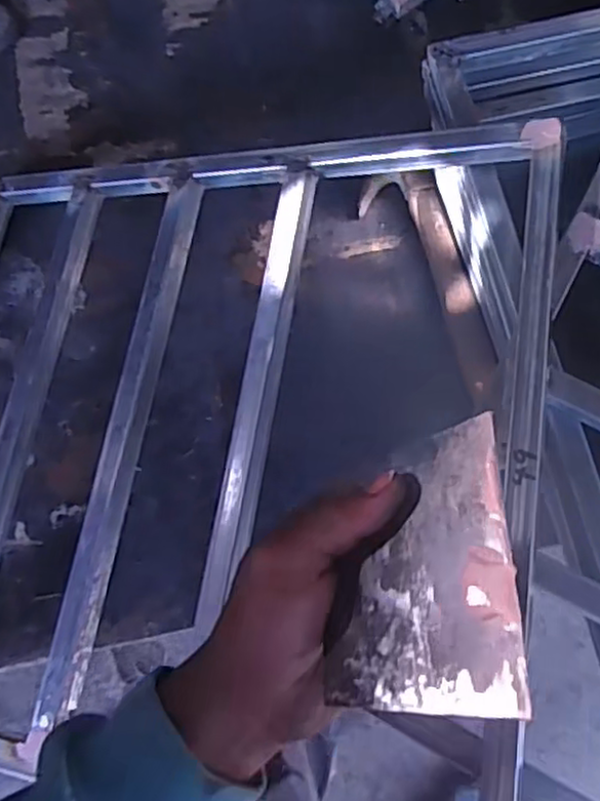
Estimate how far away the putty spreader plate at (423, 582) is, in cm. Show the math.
Edges: (483, 413), (512, 722)
Real size: about 13.3 cm
Apparent size = sqrt((512 - 483)^2 + (722 - 413)^2) = 310 px
Focal length: about 710 px
Depth = focal length * real size / apparent size = 710 * 13.3 / 310 = 30.5 cm
